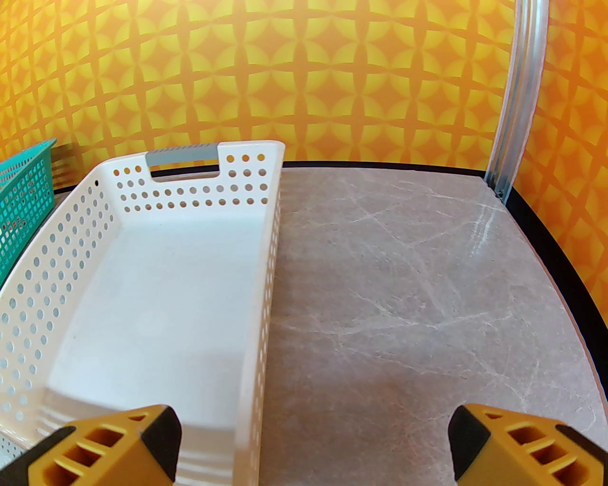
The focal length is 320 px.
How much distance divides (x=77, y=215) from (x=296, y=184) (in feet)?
0.821

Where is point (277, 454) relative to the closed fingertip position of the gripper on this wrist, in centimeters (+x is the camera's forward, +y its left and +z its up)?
(7.1, 2.0, -6.5)

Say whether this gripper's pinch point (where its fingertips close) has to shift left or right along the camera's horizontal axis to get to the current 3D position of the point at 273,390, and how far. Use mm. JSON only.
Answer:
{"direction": "left", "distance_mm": 24}

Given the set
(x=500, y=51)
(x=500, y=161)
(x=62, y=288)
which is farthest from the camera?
(x=500, y=161)

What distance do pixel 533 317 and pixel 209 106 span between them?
449mm

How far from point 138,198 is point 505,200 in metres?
0.520

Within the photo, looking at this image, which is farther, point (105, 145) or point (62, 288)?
point (105, 145)

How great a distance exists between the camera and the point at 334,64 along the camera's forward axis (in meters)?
0.342

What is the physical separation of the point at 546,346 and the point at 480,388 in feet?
0.277

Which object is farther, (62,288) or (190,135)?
(190,135)

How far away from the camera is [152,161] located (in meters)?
0.278

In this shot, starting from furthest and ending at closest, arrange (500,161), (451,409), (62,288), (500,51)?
1. (500,161)
2. (500,51)
3. (62,288)
4. (451,409)

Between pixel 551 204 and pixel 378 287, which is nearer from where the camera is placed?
pixel 378 287

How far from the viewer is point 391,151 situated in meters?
0.424

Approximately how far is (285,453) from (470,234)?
27.7 centimetres

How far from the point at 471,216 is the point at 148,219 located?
36.5cm

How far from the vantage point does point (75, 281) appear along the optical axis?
236mm

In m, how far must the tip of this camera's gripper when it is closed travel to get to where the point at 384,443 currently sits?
0.107

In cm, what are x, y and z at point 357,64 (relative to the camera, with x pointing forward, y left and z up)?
(34.1, -6.4, 24.8)

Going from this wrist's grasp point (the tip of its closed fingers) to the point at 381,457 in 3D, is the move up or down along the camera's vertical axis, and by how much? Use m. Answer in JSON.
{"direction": "down", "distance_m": 0.068}

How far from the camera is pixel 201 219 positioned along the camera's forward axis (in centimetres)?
31.6

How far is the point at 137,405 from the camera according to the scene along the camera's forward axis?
0.577 feet

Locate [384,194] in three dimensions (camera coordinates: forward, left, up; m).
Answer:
(0.358, -0.089, 0.076)

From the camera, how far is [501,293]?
0.817 ft

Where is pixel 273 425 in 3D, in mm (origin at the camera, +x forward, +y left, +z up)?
(175, 21, -101)

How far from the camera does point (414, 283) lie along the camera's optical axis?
0.259 m

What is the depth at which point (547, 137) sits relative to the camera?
0.309m
